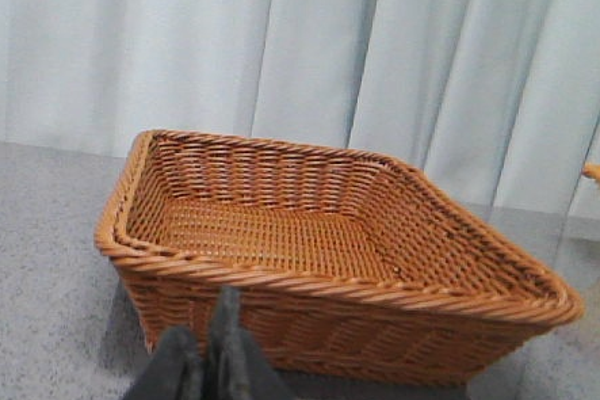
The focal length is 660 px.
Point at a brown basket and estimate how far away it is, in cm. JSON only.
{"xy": [306, 254], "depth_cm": 50.6}
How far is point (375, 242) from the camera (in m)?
0.544
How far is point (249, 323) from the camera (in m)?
0.320
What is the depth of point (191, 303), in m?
0.310
